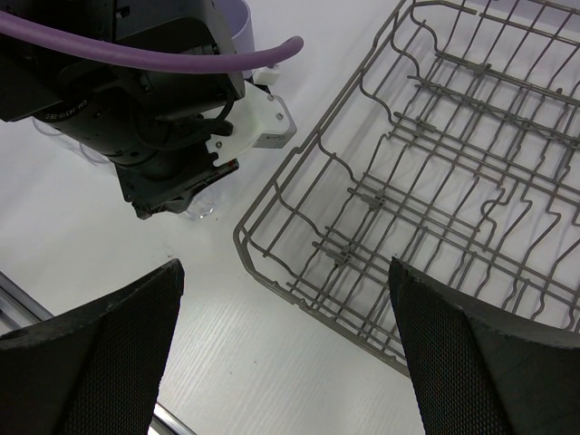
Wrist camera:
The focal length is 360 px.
**Question:** Give me the depth of the spot at pixel column 127, row 192. Report lengths in inches.
**Answer:** approx. 11.7in

**Question:** is the spot at pixel column 207, row 369 behind the spot at pixel column 507, row 392 depth-wise
Write 1 for yes and 0 for no.
**Answer:** 1

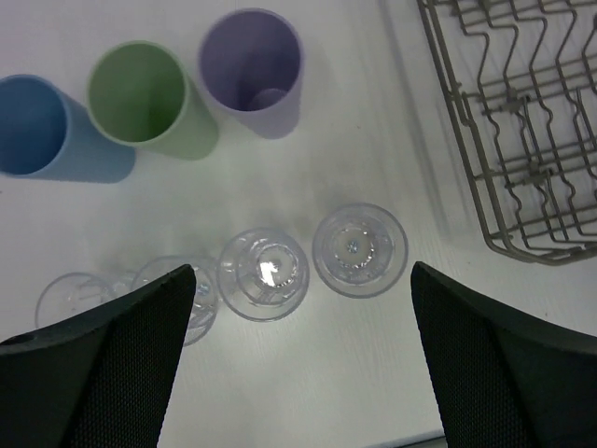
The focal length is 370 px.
**Question:** Give me the depth of the spot at pixel column 477, row 401. Report lengths in inches.
**Answer:** approx. 3.6in

